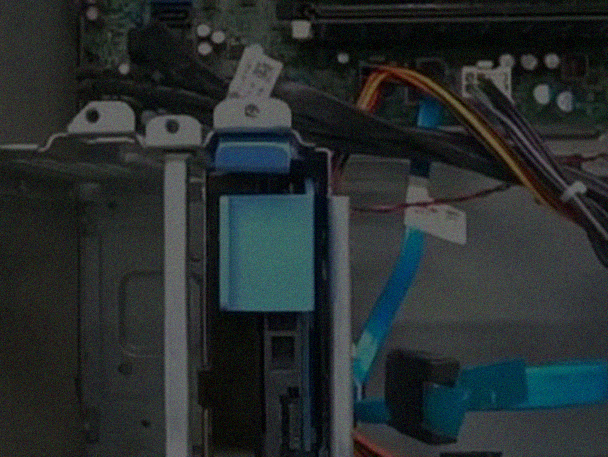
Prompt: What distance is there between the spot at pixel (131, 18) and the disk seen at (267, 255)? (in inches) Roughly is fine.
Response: 7

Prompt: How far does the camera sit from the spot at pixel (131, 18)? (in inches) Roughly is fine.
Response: 12

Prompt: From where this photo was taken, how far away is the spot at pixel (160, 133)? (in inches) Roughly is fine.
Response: 7

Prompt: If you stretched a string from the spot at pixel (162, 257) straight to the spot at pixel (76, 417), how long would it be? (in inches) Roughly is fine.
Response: 3

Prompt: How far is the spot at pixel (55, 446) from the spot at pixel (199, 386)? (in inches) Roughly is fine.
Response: 5

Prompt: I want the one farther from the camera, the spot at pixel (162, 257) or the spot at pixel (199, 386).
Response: spot at pixel (162, 257)

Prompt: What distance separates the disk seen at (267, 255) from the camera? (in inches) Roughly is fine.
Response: 7

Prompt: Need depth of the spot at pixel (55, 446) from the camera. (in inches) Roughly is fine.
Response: 11

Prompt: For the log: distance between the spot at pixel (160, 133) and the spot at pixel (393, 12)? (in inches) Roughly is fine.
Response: 6

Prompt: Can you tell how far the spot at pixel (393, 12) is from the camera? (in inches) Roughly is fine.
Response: 12

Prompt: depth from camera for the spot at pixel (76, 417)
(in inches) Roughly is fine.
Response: 12

